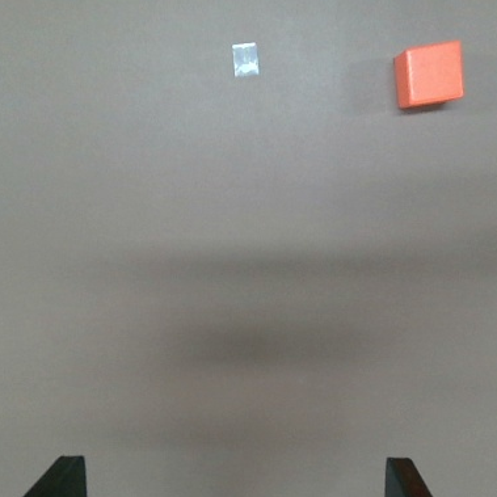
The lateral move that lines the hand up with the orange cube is 156mm right.
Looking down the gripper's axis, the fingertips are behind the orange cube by 319mm.
